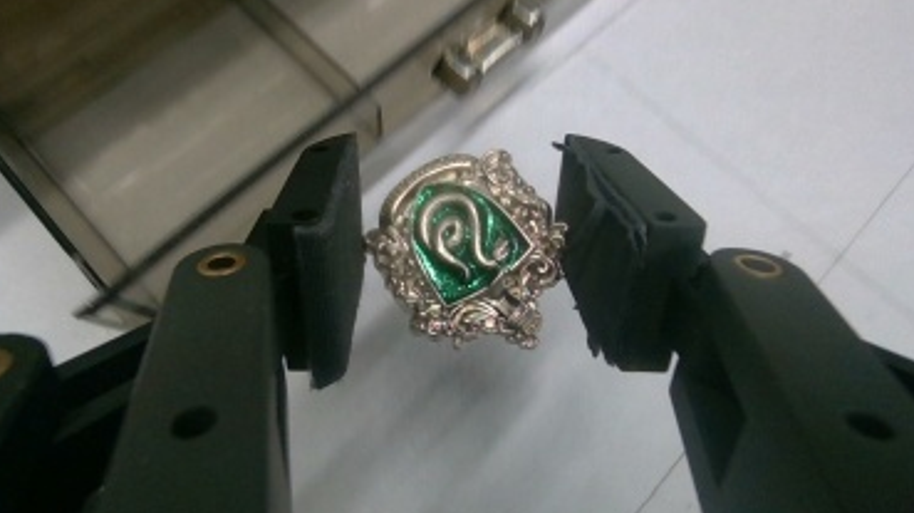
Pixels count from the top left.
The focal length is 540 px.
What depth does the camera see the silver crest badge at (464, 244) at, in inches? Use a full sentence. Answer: The camera is separated from the silver crest badge at (464, 244) by 3.8in.
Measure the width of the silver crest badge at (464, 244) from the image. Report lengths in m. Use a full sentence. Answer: In reality, the silver crest badge at (464, 244) is 0.030m wide.
